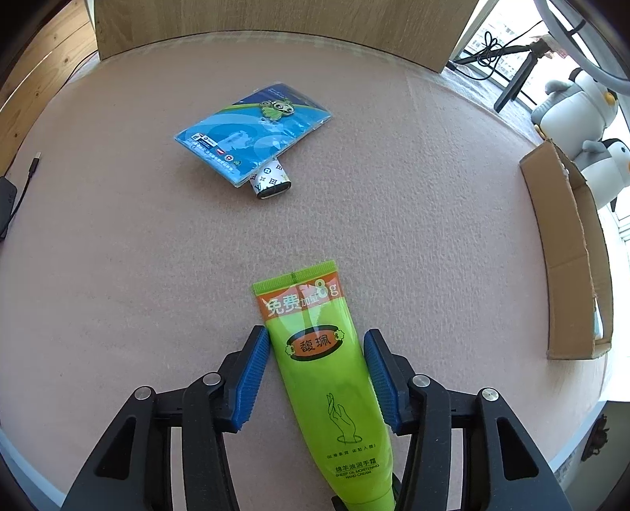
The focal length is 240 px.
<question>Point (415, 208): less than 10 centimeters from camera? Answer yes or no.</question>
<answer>No</answer>
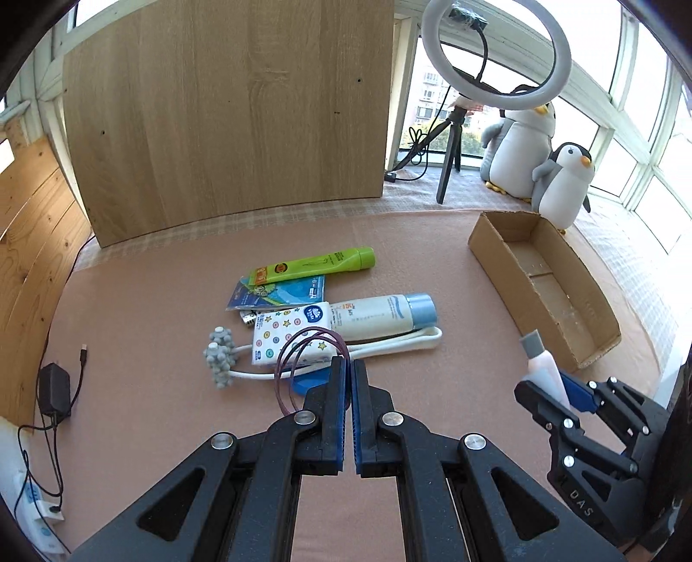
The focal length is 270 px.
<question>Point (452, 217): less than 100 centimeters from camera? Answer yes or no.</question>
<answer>Yes</answer>
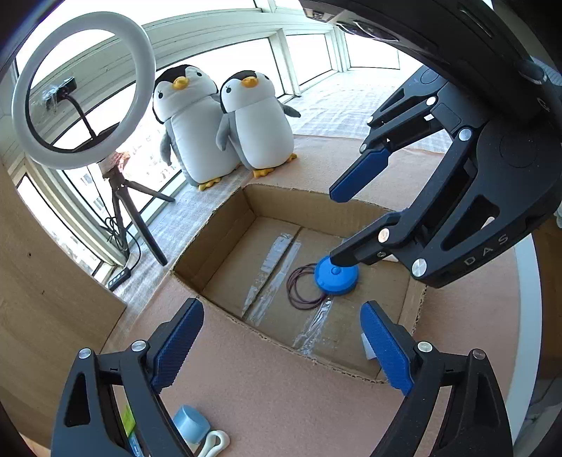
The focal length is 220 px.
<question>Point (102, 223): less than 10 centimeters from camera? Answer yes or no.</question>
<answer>No</answer>
